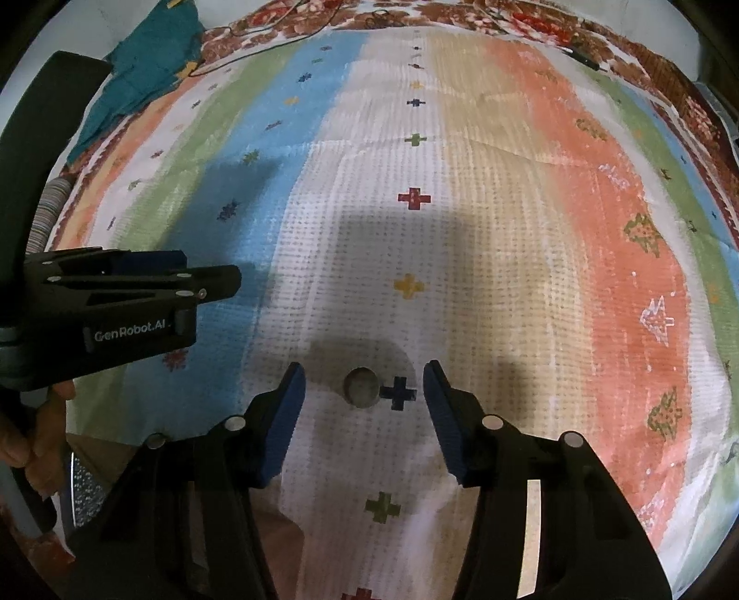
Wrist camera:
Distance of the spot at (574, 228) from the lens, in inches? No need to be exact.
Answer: 6 inches
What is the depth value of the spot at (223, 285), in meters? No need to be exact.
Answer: 0.13 meters
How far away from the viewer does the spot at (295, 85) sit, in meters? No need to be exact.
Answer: 0.27 meters
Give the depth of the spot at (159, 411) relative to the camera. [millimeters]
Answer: 139 millimeters
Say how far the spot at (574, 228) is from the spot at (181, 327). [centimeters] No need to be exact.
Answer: 22 centimeters
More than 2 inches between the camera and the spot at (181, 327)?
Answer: yes
